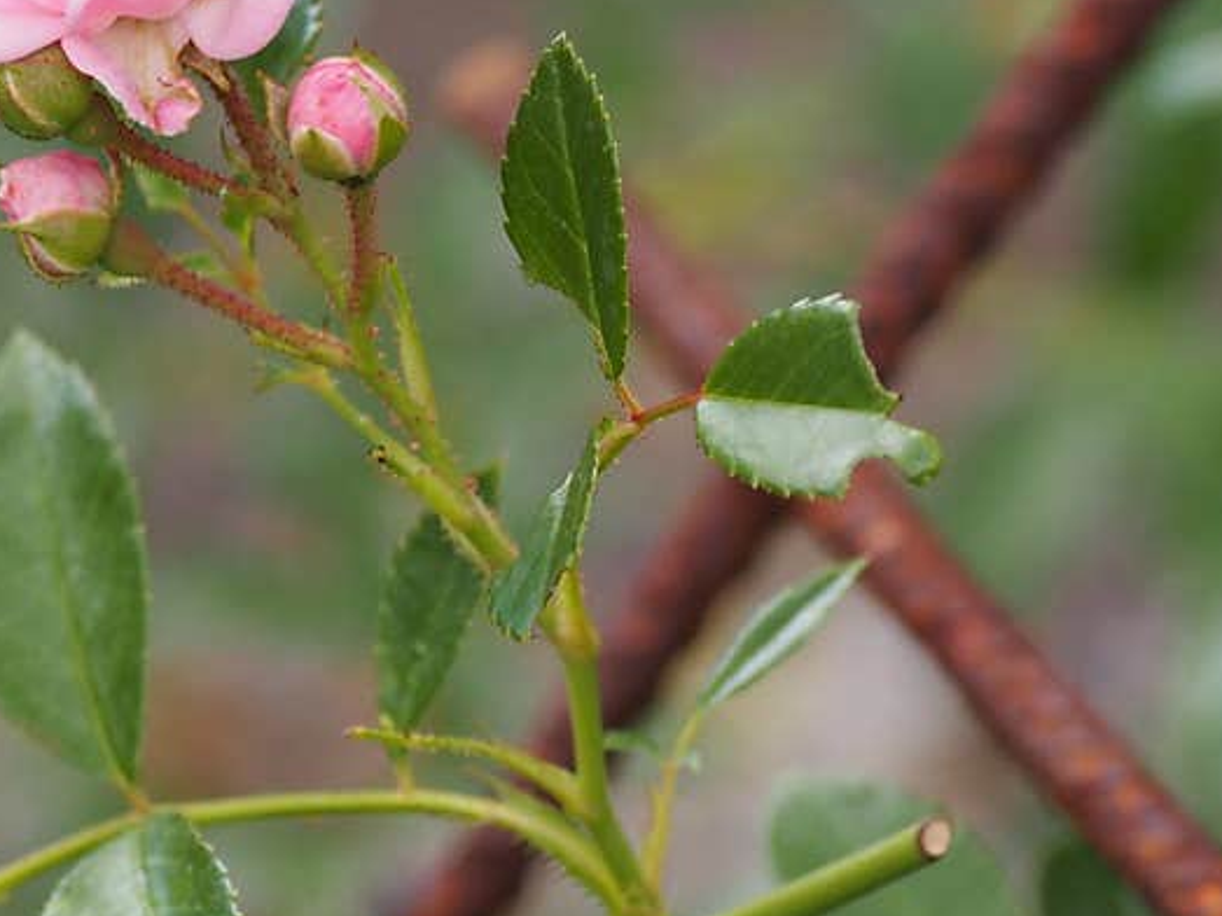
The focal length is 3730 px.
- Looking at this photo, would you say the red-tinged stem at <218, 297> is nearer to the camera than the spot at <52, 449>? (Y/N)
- Y
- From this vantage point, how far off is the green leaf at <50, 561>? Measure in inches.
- ~13 inches
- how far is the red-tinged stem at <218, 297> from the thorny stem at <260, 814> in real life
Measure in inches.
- ~2 inches
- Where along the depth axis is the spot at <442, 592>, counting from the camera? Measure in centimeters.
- ~30 centimeters
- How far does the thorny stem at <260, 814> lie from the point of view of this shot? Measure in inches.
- ~12 inches
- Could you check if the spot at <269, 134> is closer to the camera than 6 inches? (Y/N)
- N
